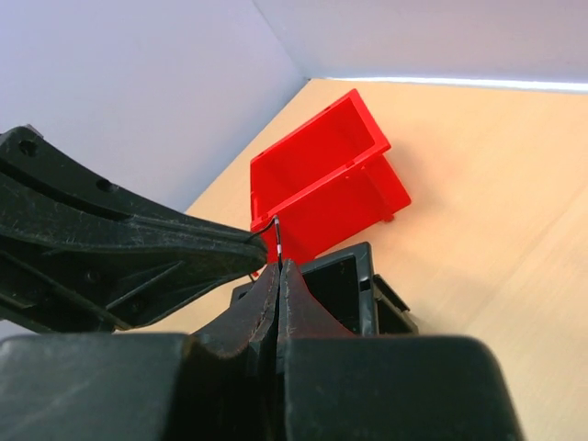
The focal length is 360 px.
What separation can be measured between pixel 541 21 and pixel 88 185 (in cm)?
35.3

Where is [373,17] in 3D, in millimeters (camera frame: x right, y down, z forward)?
(94, -248, 435)

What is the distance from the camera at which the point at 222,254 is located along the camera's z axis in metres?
0.169

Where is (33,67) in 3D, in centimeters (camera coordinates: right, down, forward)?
(-38.2, -22.7, 52.2)

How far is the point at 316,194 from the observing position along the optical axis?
0.311m

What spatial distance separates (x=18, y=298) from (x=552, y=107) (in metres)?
0.392

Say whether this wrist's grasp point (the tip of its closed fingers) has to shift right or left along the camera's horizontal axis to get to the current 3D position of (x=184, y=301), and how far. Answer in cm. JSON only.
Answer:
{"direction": "left", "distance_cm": 5.2}

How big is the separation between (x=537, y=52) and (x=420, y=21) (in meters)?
0.126

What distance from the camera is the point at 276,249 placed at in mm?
339

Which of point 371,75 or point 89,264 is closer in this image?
point 89,264

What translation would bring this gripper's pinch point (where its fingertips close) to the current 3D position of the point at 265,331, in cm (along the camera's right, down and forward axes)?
(-0.1, 0.4, -7.1)

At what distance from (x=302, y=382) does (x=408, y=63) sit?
19.58 inches

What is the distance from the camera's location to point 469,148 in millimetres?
335

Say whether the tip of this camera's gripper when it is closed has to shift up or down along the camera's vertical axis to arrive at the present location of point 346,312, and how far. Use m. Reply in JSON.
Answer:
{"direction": "down", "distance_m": 0.052}

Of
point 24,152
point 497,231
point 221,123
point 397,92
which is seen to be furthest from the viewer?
point 221,123

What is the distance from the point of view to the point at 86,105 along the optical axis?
56.7 centimetres

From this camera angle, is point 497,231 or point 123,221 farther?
point 497,231

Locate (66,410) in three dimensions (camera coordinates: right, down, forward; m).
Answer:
(-0.019, 0.016, 0.030)

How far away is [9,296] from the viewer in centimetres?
14.3

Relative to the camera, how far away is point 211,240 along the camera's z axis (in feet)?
0.552

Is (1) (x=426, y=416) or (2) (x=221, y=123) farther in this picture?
(2) (x=221, y=123)

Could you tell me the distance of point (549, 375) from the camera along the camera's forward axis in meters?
0.199

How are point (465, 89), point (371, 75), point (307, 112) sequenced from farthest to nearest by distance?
point (307, 112) → point (371, 75) → point (465, 89)

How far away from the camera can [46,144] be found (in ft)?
0.516

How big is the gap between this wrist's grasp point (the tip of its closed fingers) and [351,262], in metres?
0.100

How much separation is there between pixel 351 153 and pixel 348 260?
0.198 metres

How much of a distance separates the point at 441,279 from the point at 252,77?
53.9 centimetres
